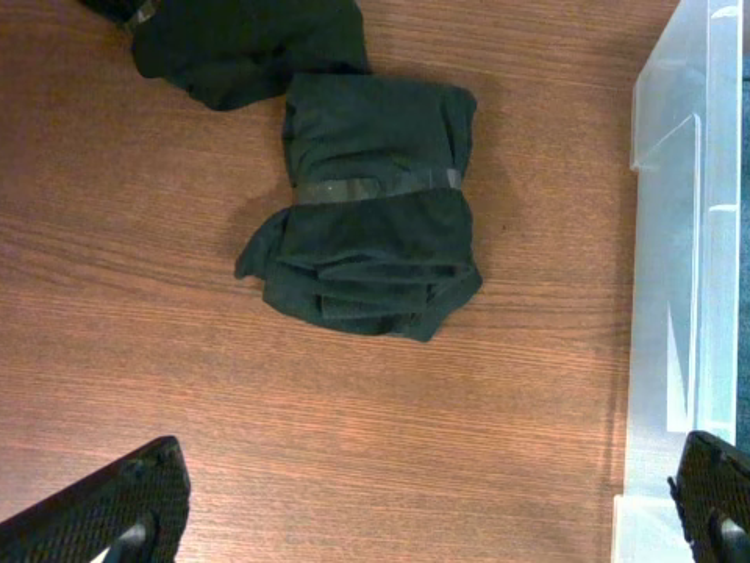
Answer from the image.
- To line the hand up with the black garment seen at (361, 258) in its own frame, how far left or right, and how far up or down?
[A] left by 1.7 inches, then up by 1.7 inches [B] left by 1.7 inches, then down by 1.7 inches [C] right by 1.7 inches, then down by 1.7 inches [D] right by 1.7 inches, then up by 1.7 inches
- [B]
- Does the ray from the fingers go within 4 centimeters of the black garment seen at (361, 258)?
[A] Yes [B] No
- [B]
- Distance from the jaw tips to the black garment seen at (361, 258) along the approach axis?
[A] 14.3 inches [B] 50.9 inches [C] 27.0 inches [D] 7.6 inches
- [D]
